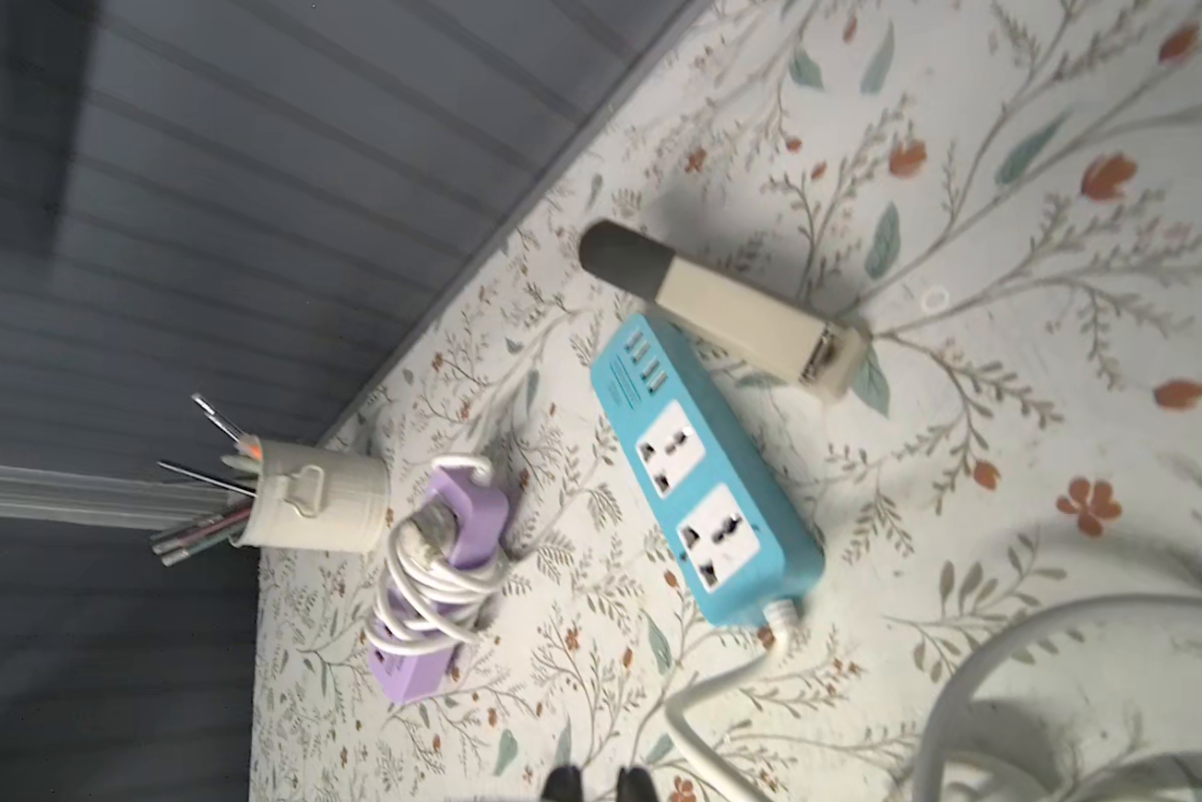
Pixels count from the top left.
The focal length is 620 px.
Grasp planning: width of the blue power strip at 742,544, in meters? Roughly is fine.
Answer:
0.06
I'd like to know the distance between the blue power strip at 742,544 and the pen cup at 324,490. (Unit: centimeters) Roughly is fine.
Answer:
42
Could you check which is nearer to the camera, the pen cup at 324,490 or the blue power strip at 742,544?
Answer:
blue power strip
